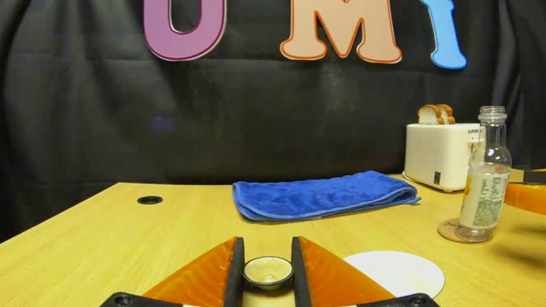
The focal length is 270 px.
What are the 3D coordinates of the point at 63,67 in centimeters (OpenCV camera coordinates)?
(-53.7, -22.9, 47.9)

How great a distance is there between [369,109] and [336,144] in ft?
0.430

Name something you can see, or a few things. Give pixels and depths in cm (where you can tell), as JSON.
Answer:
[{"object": "teacup lid", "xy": [268, 272], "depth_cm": 12.2}, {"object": "water bottle", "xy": [485, 175]}, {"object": "wooden table", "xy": [90, 248], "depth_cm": 25.9}]

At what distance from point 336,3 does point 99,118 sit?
27.45 inches

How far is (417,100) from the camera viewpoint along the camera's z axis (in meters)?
0.626

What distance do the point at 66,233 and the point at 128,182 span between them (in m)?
0.345

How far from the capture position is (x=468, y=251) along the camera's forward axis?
9.33 inches

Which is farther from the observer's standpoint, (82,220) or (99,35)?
(99,35)

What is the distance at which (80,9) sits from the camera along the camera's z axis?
45.8 centimetres

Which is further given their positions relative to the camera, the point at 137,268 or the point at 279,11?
the point at 279,11

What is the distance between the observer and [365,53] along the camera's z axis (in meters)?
0.594

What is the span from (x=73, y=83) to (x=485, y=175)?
2.749 ft

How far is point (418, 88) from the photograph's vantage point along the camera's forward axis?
0.620m

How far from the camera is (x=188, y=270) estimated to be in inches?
4.18

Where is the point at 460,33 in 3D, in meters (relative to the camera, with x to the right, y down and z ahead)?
(0.602, -0.407, 0.593)

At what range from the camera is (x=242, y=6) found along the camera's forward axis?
1.791 feet

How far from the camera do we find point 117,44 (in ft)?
1.725
